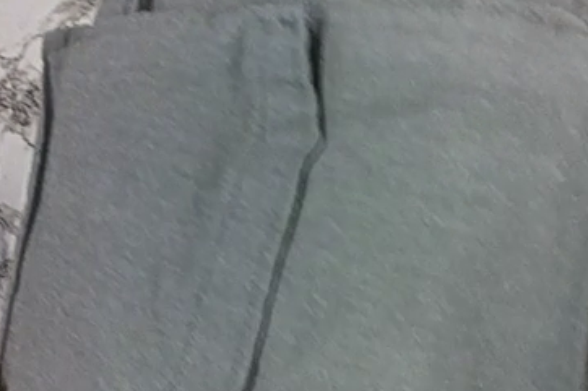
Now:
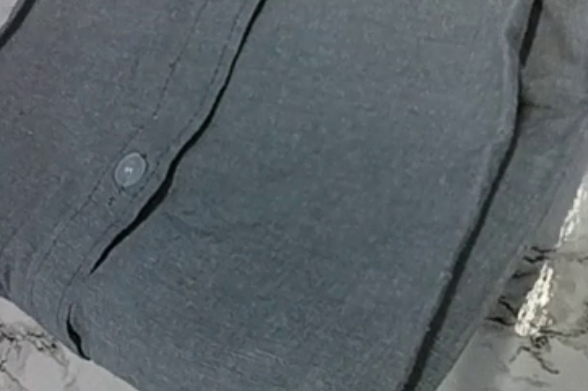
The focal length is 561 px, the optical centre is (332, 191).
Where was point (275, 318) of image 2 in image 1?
out of view
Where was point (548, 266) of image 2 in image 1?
out of view
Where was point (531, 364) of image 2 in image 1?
out of view
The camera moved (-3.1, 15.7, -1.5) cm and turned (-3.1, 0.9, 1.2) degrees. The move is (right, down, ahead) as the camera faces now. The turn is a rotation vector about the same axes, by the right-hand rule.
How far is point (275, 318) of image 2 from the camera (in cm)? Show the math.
Same point in image 1: out of view, so can't triangulate
Estimated depth ≈ 16.5 cm
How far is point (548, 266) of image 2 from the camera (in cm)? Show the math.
Same point in image 1: out of view, so can't triangulate
Estimated depth ≈ 16.2 cm
